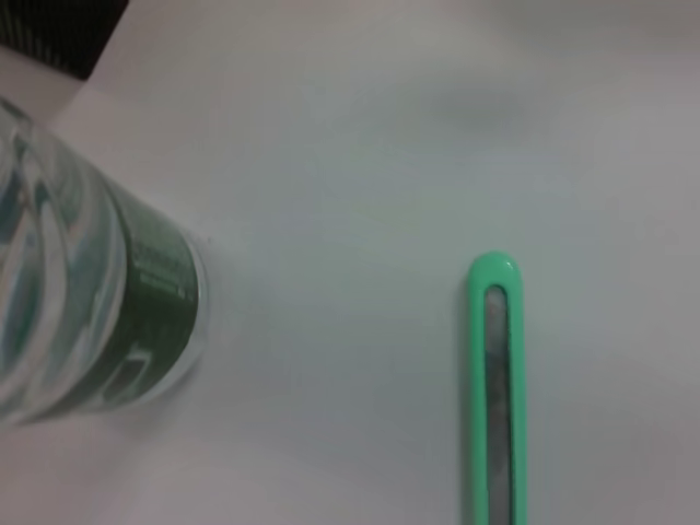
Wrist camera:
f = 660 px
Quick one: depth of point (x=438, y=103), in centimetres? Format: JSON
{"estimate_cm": 21.3}

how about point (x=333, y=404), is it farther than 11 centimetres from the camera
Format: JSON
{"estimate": true}

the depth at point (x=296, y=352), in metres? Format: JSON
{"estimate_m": 0.203}

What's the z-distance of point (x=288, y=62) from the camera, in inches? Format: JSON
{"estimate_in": 8.5}

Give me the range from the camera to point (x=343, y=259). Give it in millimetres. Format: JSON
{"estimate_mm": 207}

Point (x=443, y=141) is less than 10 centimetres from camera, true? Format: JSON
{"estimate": false}

